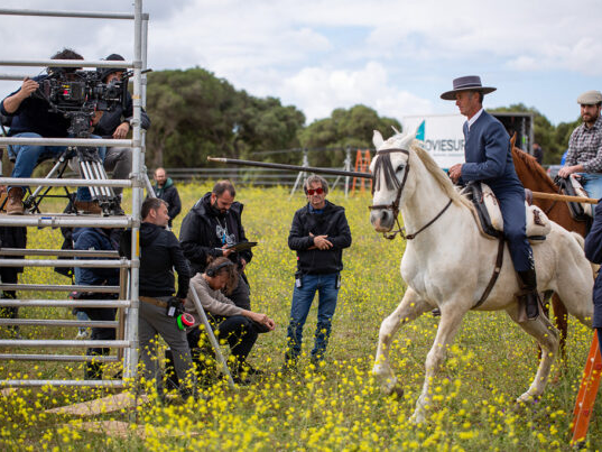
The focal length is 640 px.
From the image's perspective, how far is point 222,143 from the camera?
6482cm

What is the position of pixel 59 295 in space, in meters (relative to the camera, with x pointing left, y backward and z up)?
(4.27, -11.43, -1.23)

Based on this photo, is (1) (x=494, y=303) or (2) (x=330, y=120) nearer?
(1) (x=494, y=303)

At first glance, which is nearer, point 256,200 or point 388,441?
point 388,441

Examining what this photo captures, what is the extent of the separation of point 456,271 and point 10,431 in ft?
13.5

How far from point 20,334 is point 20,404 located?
3.86 m

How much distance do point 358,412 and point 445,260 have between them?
5.21 ft

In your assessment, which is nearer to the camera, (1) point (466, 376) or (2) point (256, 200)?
(1) point (466, 376)

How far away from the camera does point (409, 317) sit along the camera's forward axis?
6.04 metres

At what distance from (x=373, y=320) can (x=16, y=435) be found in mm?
5657

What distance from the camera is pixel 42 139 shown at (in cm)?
587

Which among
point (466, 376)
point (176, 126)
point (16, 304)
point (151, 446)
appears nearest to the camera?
point (151, 446)

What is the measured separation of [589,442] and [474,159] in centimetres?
282

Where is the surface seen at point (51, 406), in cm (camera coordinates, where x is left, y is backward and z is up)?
(244, -631, -176)

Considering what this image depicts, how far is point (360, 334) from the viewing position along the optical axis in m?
9.23

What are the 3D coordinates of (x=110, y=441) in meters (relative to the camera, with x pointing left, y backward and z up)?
(1.44, -4.88, -1.63)

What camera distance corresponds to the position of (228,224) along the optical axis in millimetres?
7639

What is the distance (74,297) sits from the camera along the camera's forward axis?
7.94 metres

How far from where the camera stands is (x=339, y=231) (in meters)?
7.74

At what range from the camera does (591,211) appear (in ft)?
25.2

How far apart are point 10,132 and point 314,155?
5173cm

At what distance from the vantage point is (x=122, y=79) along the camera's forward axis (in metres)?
6.81

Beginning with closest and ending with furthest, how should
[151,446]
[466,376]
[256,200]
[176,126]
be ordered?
[151,446] < [466,376] < [256,200] < [176,126]
